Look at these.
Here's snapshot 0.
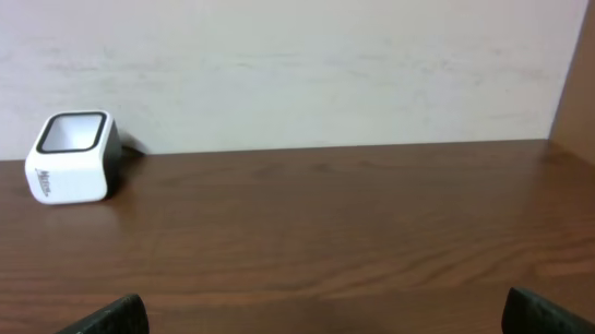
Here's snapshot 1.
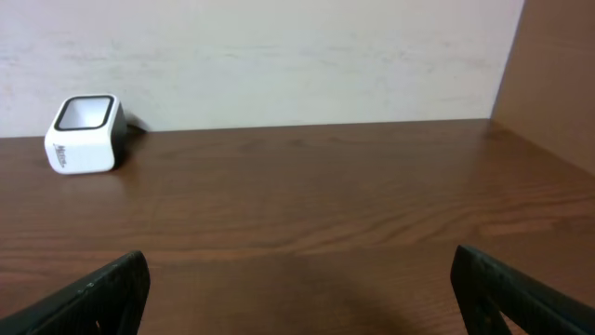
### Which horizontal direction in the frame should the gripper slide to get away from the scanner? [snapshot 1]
right

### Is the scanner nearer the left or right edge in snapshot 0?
left

